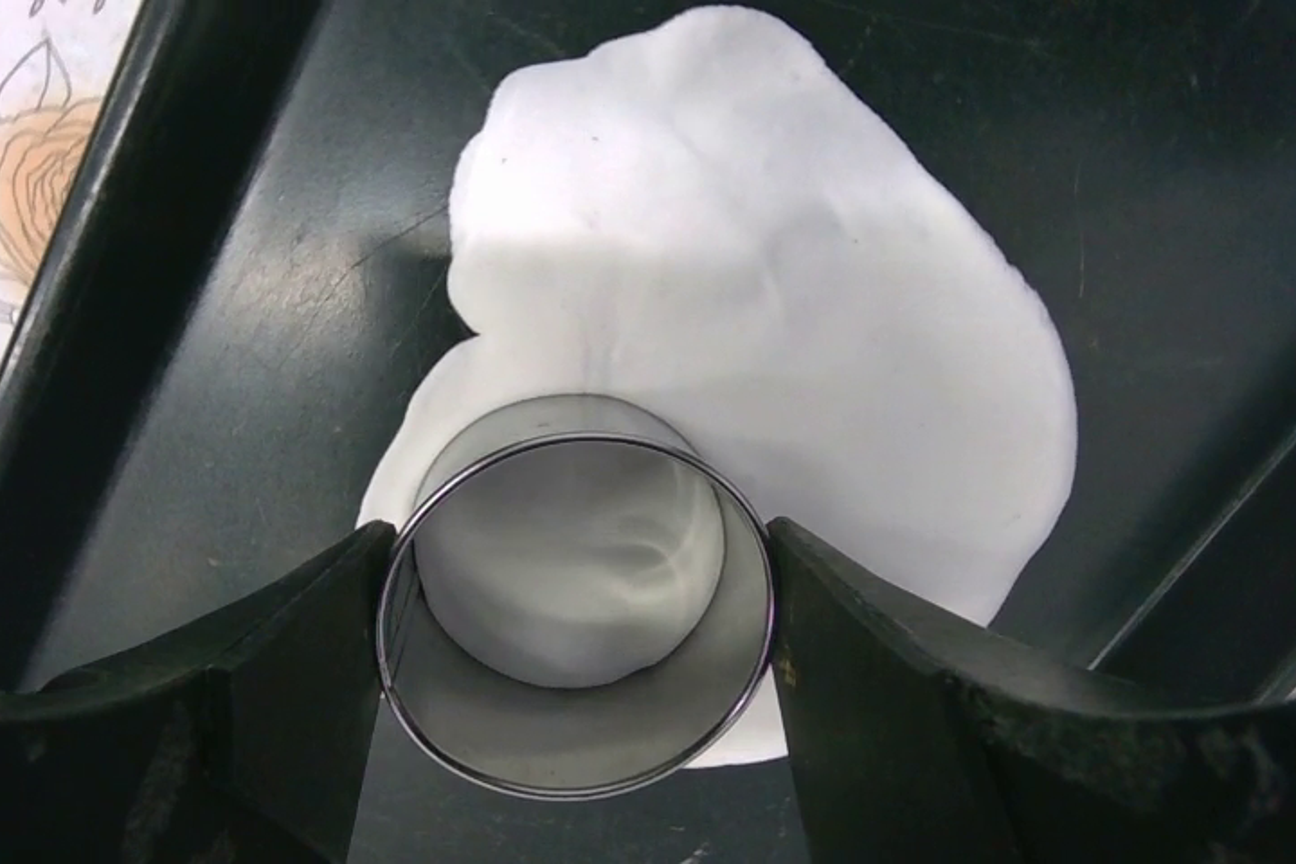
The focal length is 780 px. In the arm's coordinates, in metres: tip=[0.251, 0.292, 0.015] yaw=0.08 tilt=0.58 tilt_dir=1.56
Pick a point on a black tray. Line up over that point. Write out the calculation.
Black tray: pixel (238, 332)
Spot straight below the gripper: (575, 520)
Error right in the image: about -0.064 m
Error up in the image: about 0.038 m
Image right, in the arm's axes = (cos(yaw), sin(yaw)) = (cos(0.08), sin(0.08)) = (0.997, 0.080)
Image up, in the arm's axes = (-sin(yaw), cos(yaw)) = (-0.080, 0.997)
Move = error right * image right + error up * image up = -0.064 * (0.997, 0.080) + 0.038 * (-0.080, 0.997) = (-0.067, 0.033) m
Target = tip + move = (0.251, 0.292) + (-0.067, 0.033) = (0.184, 0.325) m
Length of the move = sqrt((-0.067)^2 + 0.033^2) = 0.075 m
Lined up already (within 0.02 m)? 0.075 >= 0.02, so no
